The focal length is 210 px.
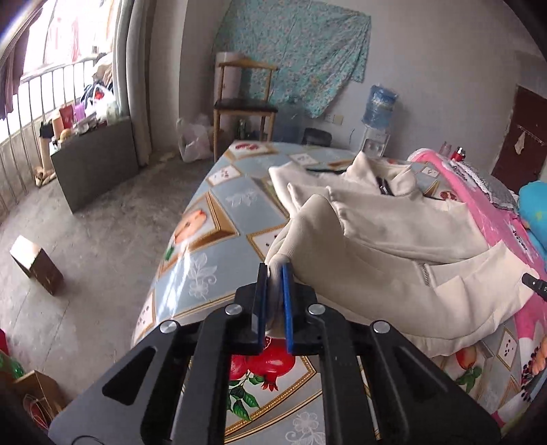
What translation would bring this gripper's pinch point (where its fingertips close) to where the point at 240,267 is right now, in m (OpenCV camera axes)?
(-0.040, 0.023, 0.107)

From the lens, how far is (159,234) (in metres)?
0.852

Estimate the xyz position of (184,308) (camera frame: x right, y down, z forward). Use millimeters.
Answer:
(-93, 93, 188)

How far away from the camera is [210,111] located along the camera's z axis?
1.649 meters

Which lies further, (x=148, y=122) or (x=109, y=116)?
(x=148, y=122)

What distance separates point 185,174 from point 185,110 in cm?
56.8

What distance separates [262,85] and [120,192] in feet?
4.733

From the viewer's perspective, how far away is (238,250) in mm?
256

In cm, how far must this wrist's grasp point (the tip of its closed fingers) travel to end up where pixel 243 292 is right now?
4.1

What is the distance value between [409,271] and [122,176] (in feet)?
4.850

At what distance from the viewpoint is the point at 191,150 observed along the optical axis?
1.313 m

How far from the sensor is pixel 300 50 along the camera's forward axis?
1.383 m

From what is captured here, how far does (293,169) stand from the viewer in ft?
1.252

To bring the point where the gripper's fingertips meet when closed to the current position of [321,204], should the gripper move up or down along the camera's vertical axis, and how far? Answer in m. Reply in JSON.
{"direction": "up", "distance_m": 0.046}

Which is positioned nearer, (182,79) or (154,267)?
(154,267)

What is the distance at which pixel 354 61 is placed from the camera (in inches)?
54.63

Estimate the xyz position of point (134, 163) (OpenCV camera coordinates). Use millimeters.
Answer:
(-922, -355, 1124)

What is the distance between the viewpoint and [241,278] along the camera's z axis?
0.739ft

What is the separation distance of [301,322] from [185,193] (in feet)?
3.808

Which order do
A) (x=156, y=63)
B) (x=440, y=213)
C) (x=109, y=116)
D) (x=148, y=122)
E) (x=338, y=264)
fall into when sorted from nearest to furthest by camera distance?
1. (x=338, y=264)
2. (x=440, y=213)
3. (x=109, y=116)
4. (x=156, y=63)
5. (x=148, y=122)

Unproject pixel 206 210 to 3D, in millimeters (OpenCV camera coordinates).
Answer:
(-107, -11, 315)

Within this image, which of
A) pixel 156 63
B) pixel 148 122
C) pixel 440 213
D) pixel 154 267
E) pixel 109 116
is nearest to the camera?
pixel 440 213

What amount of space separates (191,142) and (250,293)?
1.500 metres

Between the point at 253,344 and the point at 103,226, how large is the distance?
3.770 ft

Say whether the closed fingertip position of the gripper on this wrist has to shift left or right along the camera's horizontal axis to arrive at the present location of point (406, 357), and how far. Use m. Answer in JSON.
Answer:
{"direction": "right", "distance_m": 0.046}

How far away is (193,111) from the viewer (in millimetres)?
1450

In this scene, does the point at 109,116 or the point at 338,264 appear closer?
the point at 338,264
